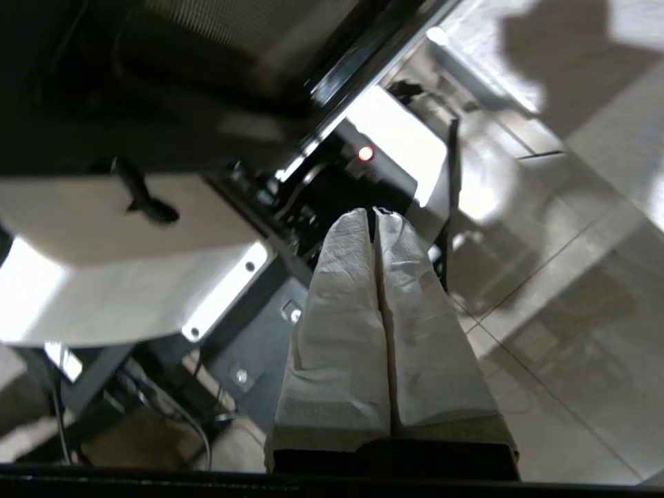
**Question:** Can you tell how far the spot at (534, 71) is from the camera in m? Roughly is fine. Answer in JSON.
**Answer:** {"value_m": 0.31}

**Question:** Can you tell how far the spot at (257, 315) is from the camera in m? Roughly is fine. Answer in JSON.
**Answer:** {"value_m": 0.39}

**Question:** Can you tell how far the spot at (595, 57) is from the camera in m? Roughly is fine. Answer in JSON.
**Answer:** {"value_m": 0.29}

